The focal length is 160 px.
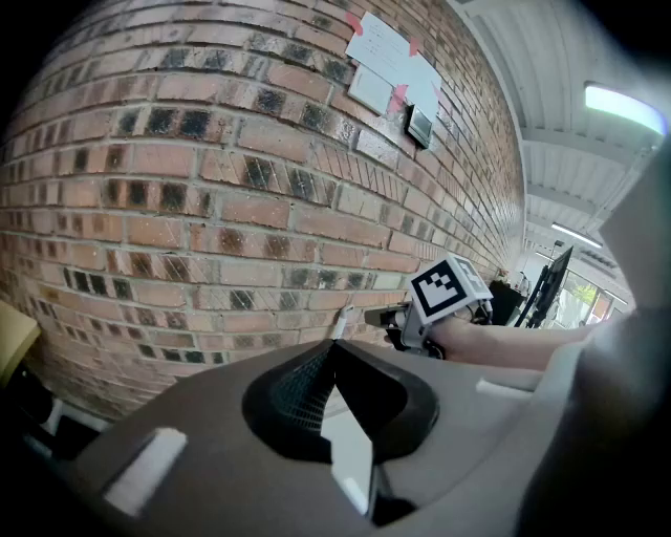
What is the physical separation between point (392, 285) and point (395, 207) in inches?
9.63

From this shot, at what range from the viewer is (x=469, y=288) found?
13.6 cm

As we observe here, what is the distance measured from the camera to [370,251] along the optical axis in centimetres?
38.8

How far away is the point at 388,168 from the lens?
31.4cm

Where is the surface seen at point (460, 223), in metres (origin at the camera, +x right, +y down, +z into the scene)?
(0.533, -0.185, 0.566)

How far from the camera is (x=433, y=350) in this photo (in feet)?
0.545

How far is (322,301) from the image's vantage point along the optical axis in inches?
15.14

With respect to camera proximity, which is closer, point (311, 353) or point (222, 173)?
point (311, 353)

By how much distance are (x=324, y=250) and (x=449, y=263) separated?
0.232 m

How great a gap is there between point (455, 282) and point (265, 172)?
307mm

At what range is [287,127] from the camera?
8.00 inches

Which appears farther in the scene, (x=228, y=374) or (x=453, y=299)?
(x=453, y=299)

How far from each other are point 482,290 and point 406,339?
113 mm

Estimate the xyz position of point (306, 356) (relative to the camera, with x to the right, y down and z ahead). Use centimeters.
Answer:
(-1.7, 5.1, 8.3)

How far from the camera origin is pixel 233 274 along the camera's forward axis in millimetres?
263

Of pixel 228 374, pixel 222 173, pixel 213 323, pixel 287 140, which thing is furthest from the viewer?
pixel 213 323

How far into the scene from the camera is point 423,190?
0.387 m

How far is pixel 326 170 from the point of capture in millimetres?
263

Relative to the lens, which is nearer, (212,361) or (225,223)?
(225,223)

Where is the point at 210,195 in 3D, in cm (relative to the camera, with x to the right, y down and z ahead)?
(-19.8, -11.2, 19.7)

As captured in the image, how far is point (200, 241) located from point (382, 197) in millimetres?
373

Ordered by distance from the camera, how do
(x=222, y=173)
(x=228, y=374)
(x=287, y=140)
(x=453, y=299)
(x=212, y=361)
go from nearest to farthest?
(x=228, y=374) → (x=453, y=299) → (x=222, y=173) → (x=287, y=140) → (x=212, y=361)

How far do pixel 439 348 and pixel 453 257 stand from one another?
0.112 metres
